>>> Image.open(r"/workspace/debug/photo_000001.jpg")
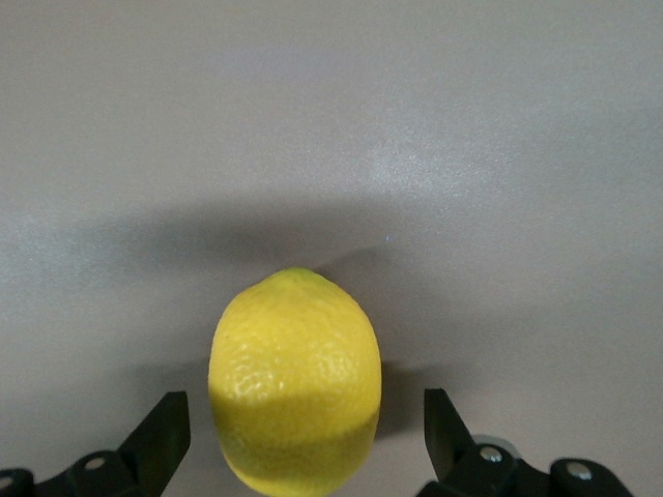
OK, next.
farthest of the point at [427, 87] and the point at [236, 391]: point at [427, 87]
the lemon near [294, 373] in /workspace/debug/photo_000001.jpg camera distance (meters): 0.124
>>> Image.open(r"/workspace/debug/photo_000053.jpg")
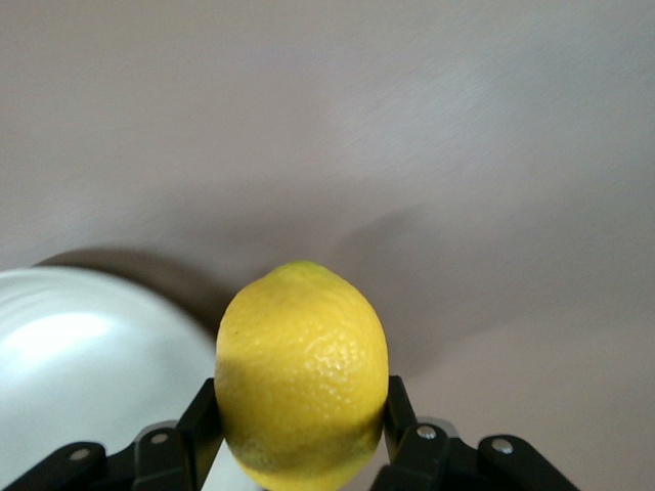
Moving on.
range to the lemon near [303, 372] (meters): 0.120
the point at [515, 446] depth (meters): 0.103
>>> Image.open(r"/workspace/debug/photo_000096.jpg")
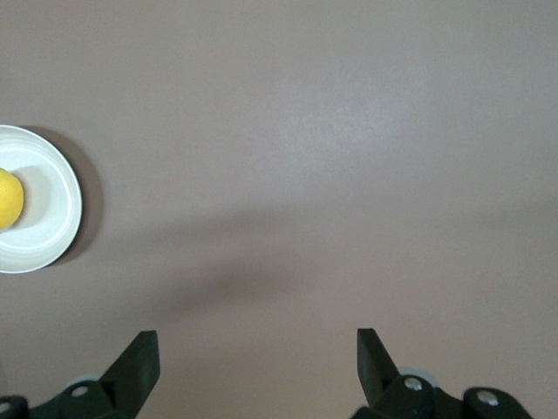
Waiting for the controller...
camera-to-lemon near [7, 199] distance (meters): 0.432
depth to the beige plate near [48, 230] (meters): 0.470
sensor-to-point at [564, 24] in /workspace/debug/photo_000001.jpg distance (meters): 0.171
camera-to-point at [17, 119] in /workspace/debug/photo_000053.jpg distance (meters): 0.203
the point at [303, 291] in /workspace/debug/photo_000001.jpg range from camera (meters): 0.143
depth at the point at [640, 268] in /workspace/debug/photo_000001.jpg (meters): 0.180
